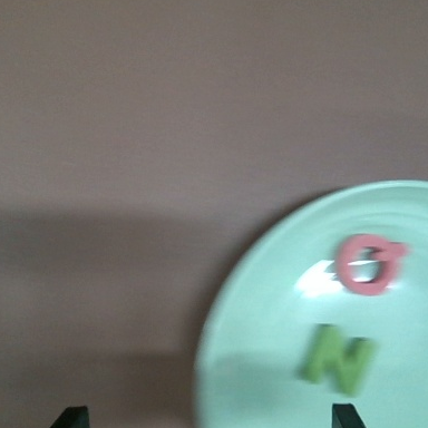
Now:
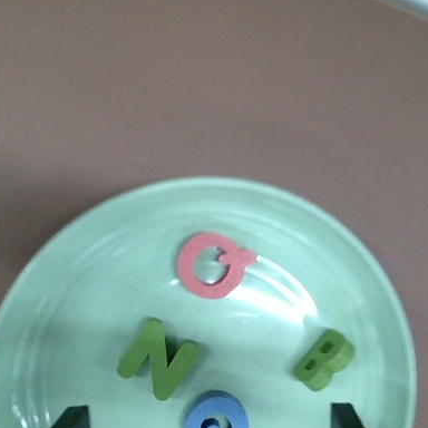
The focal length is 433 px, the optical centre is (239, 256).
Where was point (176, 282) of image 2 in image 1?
[338, 287]
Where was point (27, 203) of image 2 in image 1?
[187, 246]
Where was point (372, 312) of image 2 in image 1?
out of view
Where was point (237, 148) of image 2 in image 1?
[361, 150]
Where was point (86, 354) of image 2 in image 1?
[273, 371]
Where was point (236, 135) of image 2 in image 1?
[357, 138]
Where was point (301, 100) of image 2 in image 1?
[409, 90]
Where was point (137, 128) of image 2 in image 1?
[268, 154]
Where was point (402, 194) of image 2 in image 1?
out of view
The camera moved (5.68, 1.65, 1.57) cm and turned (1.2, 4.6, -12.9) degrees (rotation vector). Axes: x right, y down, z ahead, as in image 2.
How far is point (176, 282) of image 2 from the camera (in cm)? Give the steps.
In image 1: (338, 287)
Lens distortion: small
Corrected for the turn = (338, 287) rotated by (-1.2, -4.6, 12.9) degrees = (292, 313)
Disparity in x = 292 - 176 = 116 px
Pixels from centre = 292 - 239 = 53 px
Depth = (focal length * move right - pixels from centre * move ahead) / disparity = (433 * 5.68 - 53 * 1.57) / 116 = (2459.44 - 83.21) / 116 = 2376.23 / 116 = 20.5 cm
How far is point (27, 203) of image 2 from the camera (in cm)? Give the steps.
In image 1: (187, 246)
Lens distortion: small
Corrected for the turn = (187, 246) rotated by (-1.2, -4.6, 12.9) degrees = (154, 240)
Disparity in x = 154 - 27 = 127 px
Pixels from centre = 154 - 239 = -85 px
Depth = (focal length * move right - pixels from centre * move ahead) / disparity = (433 * 5.68 - (-85) * 1.57) / 127 = (2459.44 - (-133.45)) / 127 = 2592.89 / 127 = 20.4 cm
